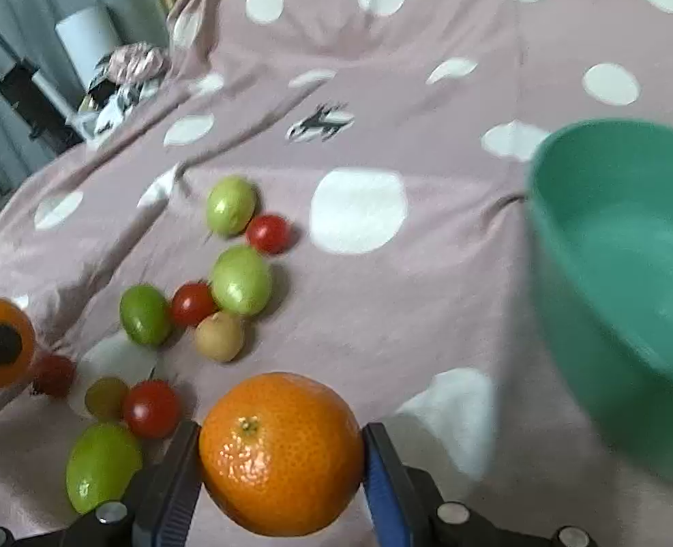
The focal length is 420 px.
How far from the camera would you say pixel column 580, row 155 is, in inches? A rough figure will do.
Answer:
approximately 8 in
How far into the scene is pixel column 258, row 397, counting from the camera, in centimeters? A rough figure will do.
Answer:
approximately 10 cm
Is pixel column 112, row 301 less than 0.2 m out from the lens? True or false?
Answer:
false
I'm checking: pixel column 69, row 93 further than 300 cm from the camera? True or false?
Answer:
false
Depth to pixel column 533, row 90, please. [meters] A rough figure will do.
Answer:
approximately 0.40 m
